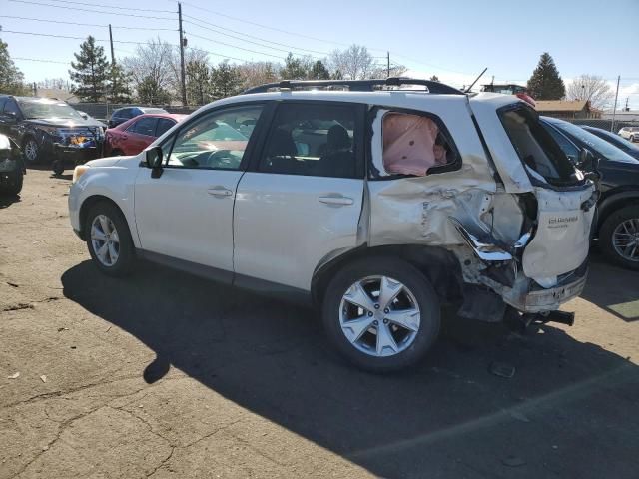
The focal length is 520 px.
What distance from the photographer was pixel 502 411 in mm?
3334

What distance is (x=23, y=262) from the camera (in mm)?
5738

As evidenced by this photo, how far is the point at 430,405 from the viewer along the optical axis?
3357 millimetres

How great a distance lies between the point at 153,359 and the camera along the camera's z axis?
3783mm

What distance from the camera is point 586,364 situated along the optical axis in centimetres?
404

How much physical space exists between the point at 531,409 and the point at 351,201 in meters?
1.80

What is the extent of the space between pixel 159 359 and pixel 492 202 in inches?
102

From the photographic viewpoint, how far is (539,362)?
405cm

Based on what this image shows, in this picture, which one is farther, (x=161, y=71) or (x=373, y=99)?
(x=161, y=71)

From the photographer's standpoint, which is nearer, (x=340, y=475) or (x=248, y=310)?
(x=340, y=475)

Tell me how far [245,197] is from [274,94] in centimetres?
89

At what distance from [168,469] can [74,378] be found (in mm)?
1195

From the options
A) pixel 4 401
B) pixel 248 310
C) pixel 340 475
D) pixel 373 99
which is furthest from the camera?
pixel 248 310

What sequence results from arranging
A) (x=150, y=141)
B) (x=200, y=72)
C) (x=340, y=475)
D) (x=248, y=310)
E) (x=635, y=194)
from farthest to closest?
1. (x=200, y=72)
2. (x=150, y=141)
3. (x=635, y=194)
4. (x=248, y=310)
5. (x=340, y=475)

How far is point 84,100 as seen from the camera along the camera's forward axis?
190ft

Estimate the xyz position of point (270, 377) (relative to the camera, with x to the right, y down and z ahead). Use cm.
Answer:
(-34, 96, 363)

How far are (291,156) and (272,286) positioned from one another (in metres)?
1.03

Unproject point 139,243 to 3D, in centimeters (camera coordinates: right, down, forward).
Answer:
(-171, 4, 499)

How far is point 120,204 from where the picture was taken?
199 inches

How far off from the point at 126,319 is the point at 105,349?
0.57 metres

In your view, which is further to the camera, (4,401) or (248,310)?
(248,310)

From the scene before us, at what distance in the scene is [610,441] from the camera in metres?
3.05

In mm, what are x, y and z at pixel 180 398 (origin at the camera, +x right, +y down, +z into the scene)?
(-880, 1006, 3314)
